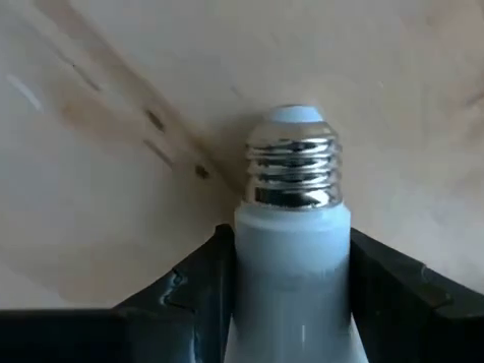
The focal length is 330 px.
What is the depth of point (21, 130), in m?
0.092
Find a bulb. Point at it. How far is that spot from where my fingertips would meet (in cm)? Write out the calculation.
Where the fingertips would meet: pixel (292, 240), depth: about 10.9 cm
Bulb: pixel (292, 214), depth: about 8.0 cm
Ahead = object depth - fingertip depth = 8.0 - 10.9 = -2.9 cm
Right of the fingertips: about -0.3 cm
Down from the fingertips: about -1.1 cm
Straight-line distance = sqrt(ahead^2 + right^2 + down^2) = sqrt((-2.9)^2 + (-0.3)^2 + (-1.1)^2) = 3.1 cm
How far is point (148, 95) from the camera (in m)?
0.088
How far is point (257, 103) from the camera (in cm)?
9.0
